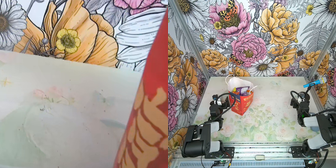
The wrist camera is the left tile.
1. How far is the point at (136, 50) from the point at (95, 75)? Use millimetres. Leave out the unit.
126
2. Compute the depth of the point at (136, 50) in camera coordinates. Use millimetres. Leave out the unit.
543
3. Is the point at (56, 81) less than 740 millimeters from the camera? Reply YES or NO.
YES
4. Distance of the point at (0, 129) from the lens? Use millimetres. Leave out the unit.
280
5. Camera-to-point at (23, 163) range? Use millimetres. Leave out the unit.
252
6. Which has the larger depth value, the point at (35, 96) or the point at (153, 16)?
point at (153, 16)
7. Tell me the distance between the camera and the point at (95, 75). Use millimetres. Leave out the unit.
486
